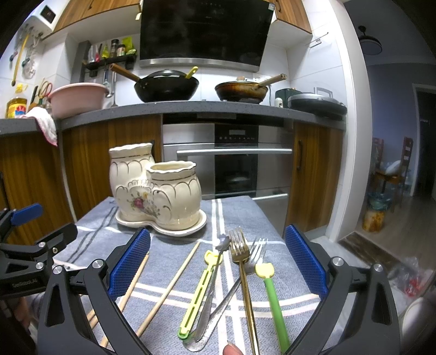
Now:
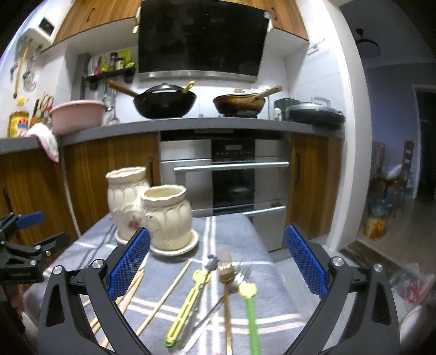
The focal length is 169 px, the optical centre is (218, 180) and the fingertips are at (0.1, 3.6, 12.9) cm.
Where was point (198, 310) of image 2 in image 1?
[213, 294]
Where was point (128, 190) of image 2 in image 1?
[133, 164]
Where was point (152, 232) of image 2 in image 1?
[159, 209]
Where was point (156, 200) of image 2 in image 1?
[165, 172]
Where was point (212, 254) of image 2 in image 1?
[222, 234]
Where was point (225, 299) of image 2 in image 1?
[242, 280]
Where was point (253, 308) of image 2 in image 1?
[273, 289]
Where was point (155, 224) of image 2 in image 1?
[163, 200]
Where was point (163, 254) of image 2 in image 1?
[170, 234]
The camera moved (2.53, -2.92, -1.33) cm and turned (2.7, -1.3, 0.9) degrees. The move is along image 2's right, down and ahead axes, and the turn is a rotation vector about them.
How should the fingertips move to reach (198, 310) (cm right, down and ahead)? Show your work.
Same point in image 1: (213, 294)
Lens distortion: too large to triangulate
Depth by eye ≈ 16.6 cm
Right of the camera ≈ -2.6 cm
Down from the camera ≈ 16.5 cm
Offset = (right, down, depth) − fingertips = (-2.6, 16.5, 16.6) − (0.1, 3.6, 12.9) = (-2.7, 12.9, 3.7) cm
Is that point where the fingertips would close? no
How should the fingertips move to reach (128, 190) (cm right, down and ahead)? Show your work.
Same point in image 1: (133, 164)
Lens distortion: too large to triangulate
Depth by eye ≈ 26.5 cm
Right of the camera ≈ -15.8 cm
Down from the camera ≈ 1.7 cm
Offset = (right, down, depth) − fingertips = (-15.8, 1.7, 26.5) − (0.1, 3.6, 12.9) = (-15.9, -1.9, 13.6) cm
Is that point where the fingertips would close? no
